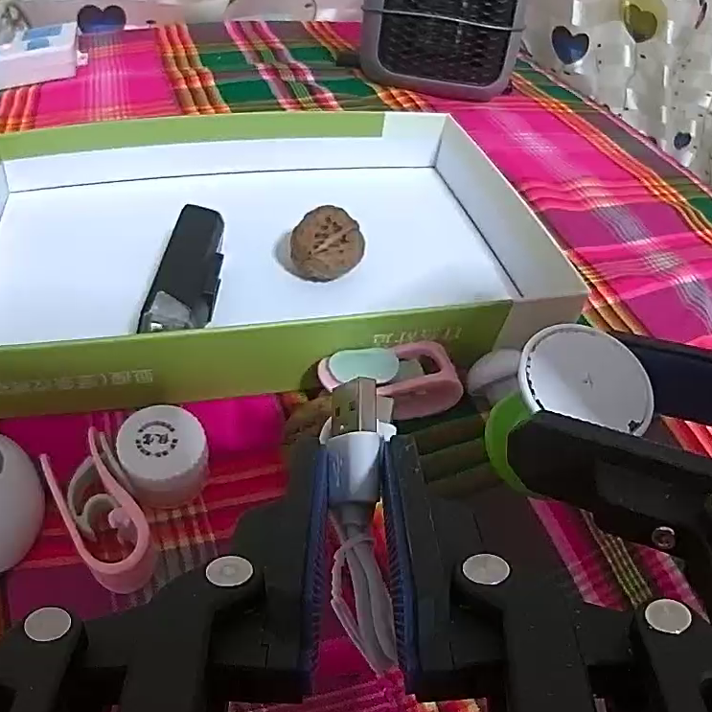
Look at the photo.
Input: Which is farther from the spot the photo was taken from, the shallow green-and-white cardboard box or the walnut?
Output: the walnut
